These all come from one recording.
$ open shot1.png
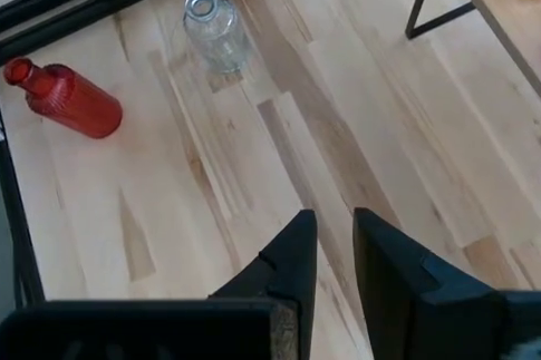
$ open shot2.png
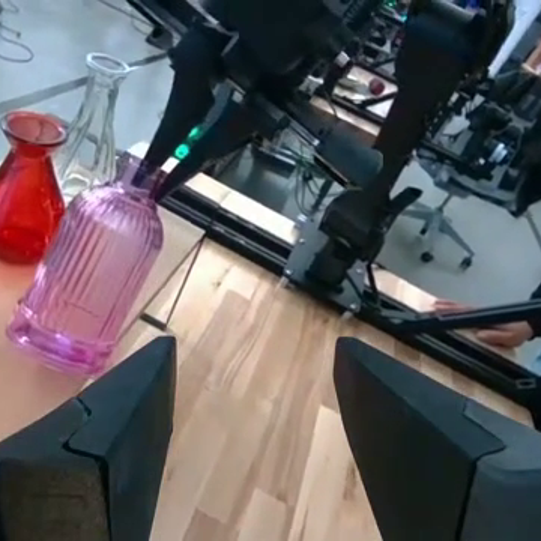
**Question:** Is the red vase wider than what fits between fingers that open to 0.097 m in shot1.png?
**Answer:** No

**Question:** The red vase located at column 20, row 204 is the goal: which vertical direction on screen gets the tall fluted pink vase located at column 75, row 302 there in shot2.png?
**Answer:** up

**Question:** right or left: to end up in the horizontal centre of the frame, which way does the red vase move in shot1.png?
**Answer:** right

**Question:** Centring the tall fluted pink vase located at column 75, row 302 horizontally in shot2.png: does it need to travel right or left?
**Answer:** right

